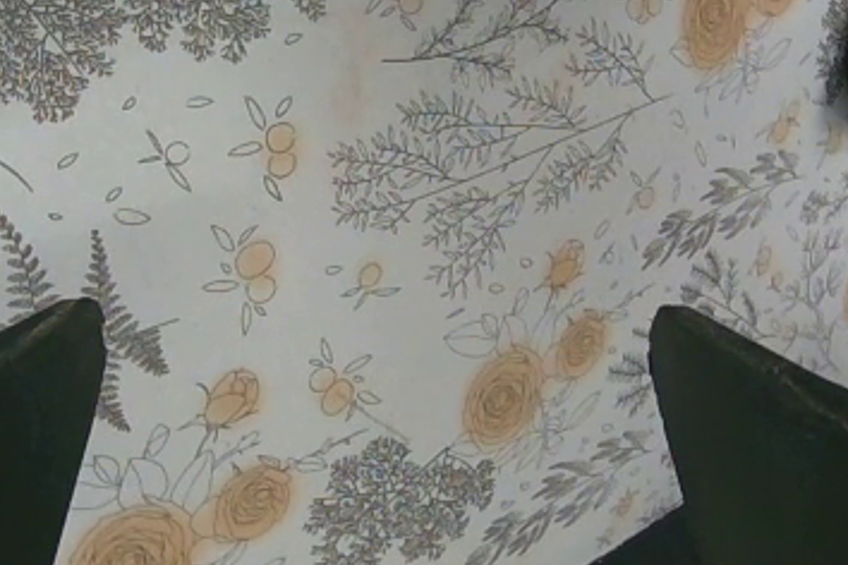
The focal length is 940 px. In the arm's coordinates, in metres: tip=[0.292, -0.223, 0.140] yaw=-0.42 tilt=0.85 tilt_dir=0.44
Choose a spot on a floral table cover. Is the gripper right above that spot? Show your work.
Floral table cover: at (367, 27)
Going straight down, the gripper lands at: (97, 177)
Offset right in the image ≈ 0.083 m
Offset up in the image ≈ 0.035 m
Image right, in the arm's axes = (cos(yaw), sin(yaw)) = (cos(-0.42), sin(-0.42)) = (0.913, -0.408)
Image up, in the arm's axes = (-sin(yaw), cos(yaw)) = (0.408, 0.913)
Move = offset right × image right + offset up × image up = 0.083 × (0.913, -0.408) + 0.035 × (0.408, 0.913) = (0.090, -0.002) m
New position = tip + move = (0.292, -0.223) + (0.090, -0.002) = (0.382, -0.225) m
Length of the move = √(0.090² + (-0.002)²) = 0.090 m
Lined up (within 0.02 m)? 0.090 ≥ 0.02, so no
